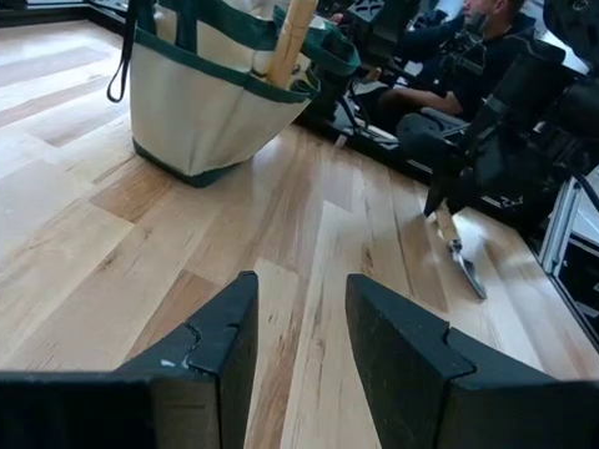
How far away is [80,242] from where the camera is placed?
23.9 centimetres

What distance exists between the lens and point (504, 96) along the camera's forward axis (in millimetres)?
437

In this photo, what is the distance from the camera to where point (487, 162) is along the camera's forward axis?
0.443 metres

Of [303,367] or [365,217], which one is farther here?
[365,217]

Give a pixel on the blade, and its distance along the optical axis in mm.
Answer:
(466,263), 464 mm

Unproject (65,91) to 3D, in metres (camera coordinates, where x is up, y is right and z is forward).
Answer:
(0.132, -0.232, 0.381)

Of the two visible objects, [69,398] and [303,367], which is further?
[303,367]

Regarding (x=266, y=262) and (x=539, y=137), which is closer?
(x=266, y=262)

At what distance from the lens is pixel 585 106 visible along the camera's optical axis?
1.287 ft

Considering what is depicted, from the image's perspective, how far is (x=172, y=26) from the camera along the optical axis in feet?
0.935

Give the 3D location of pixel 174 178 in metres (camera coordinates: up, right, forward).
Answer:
(0.039, -0.109, 0.344)

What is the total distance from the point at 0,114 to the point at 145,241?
174 mm

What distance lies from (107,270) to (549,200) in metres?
0.610

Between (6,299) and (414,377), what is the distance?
8.01 inches

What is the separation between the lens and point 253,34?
0.281m

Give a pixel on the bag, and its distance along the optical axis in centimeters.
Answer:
[214,86], 29.2 centimeters

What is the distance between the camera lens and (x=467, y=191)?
1.623ft

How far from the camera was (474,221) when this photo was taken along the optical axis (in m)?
0.600

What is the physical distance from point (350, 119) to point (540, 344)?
0.382 m
